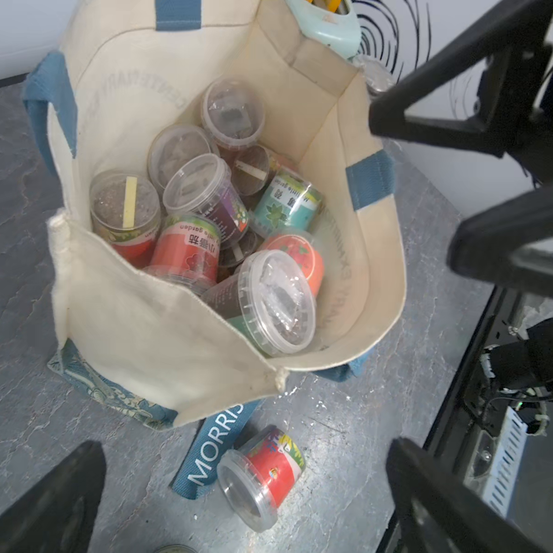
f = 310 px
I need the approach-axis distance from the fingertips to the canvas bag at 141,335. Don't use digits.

three inches

